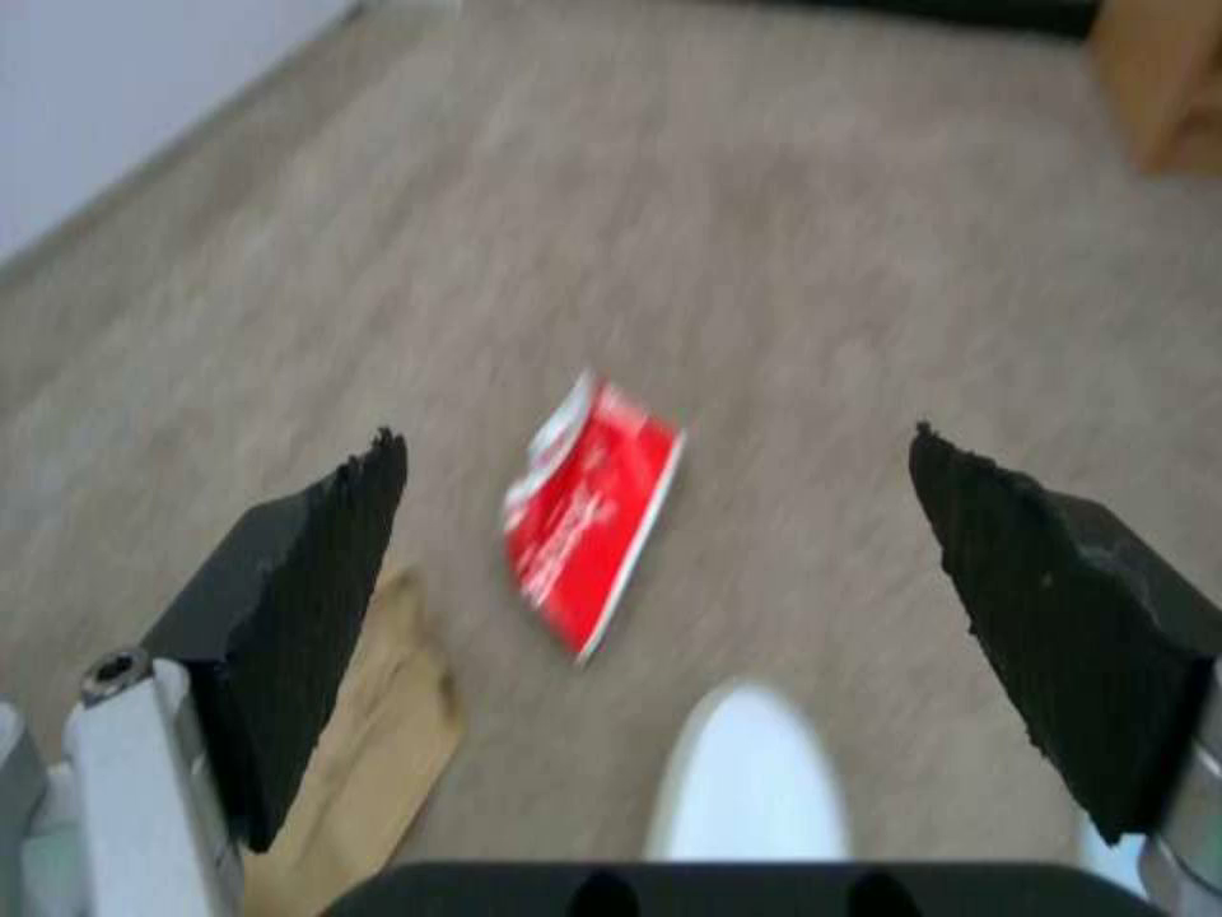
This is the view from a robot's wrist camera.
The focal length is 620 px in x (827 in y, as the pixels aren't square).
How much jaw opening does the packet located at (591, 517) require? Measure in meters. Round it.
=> 0.10 m.
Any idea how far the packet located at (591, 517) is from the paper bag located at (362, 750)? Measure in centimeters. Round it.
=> 17 cm.
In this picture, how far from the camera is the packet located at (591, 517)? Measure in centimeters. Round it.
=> 42 cm.
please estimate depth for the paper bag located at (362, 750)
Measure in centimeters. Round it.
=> 33 cm.
